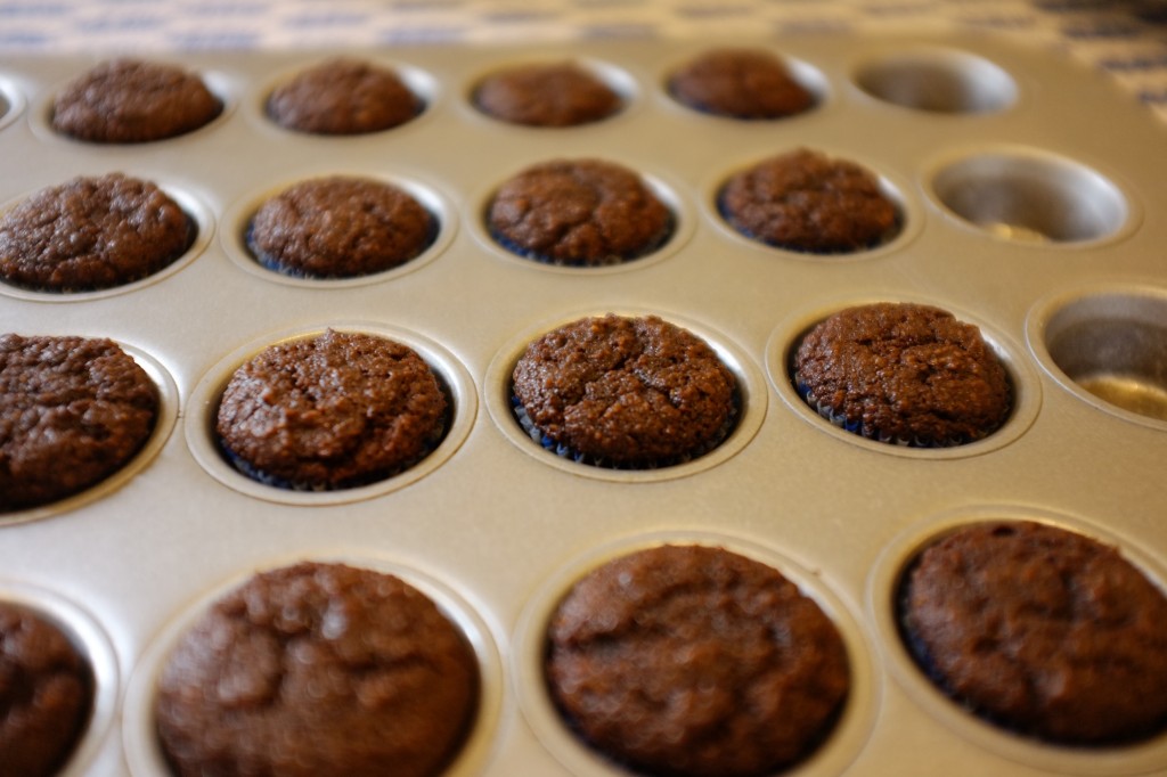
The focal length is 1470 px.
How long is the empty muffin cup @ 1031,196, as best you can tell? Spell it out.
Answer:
Forty-seven millimetres
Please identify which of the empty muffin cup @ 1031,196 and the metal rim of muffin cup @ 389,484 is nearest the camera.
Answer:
The metal rim of muffin cup
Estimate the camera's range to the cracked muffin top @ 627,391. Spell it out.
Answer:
Two hundred seventy-one millimetres
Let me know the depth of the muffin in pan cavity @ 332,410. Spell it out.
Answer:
Two hundred sixty-five millimetres
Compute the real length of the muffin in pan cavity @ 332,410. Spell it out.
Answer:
Forty-two millimetres
